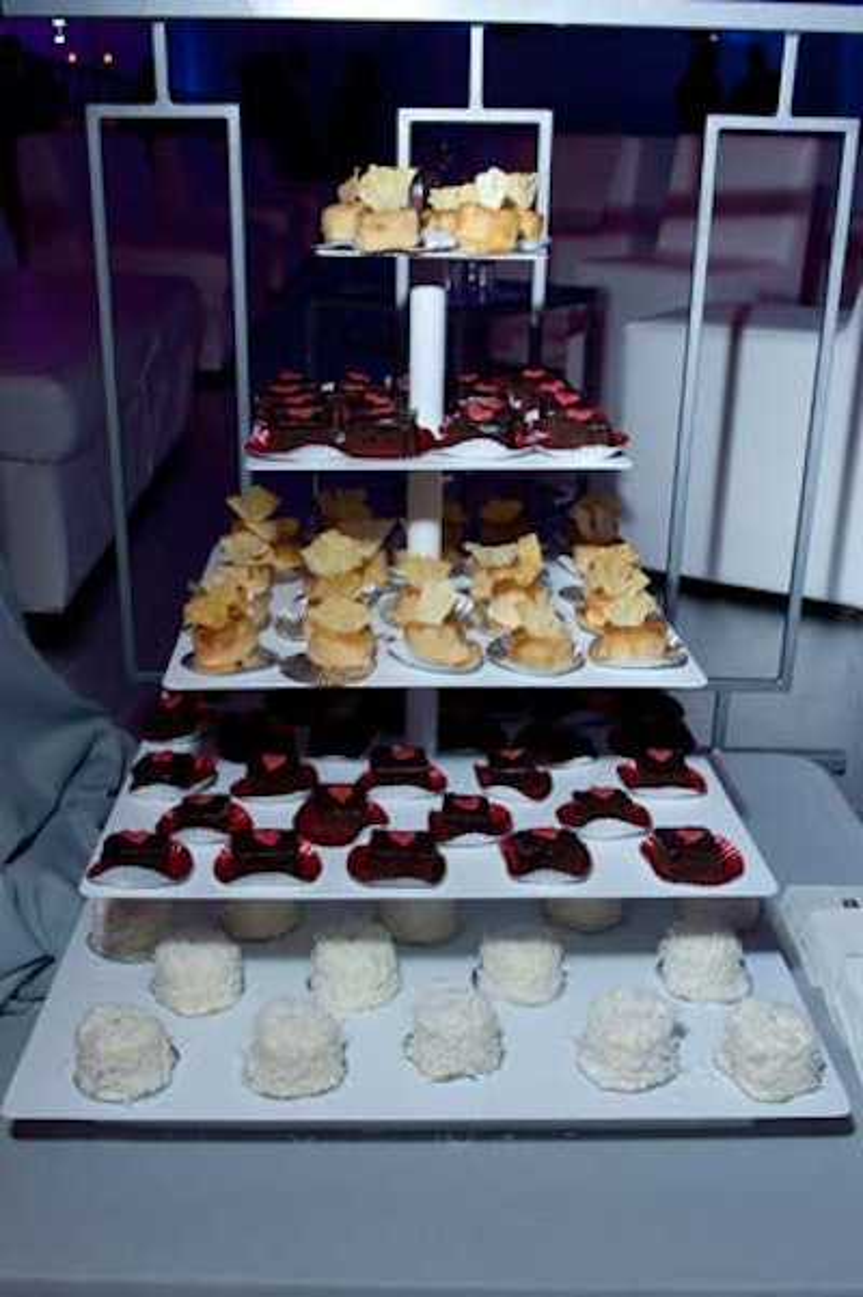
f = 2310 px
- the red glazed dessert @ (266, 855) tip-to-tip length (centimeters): 5.4
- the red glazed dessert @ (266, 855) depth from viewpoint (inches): 48.1
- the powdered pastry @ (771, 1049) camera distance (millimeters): 1198
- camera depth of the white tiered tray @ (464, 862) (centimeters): 124.8
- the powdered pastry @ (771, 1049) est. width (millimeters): 61
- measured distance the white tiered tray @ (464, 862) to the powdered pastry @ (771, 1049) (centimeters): 19.0
